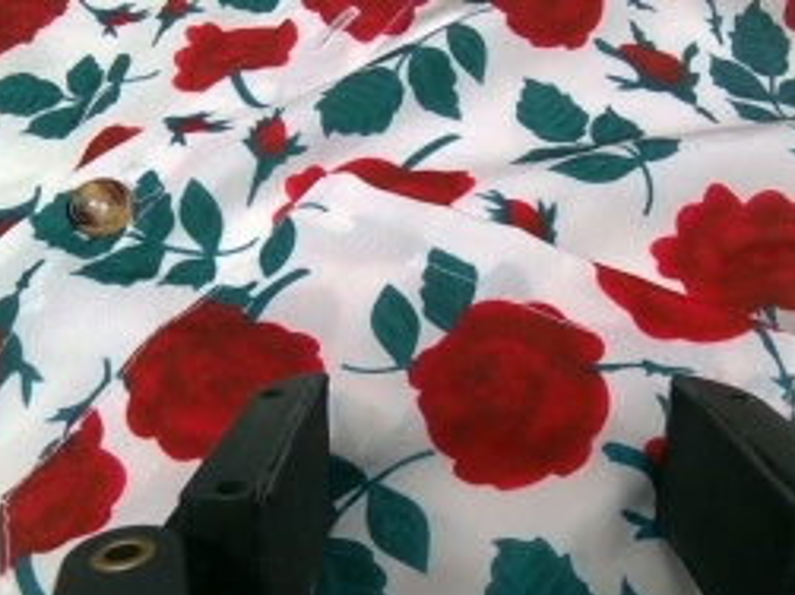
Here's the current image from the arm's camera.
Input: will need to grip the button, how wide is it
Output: Around 12 mm
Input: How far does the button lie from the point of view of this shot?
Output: Around 135 mm
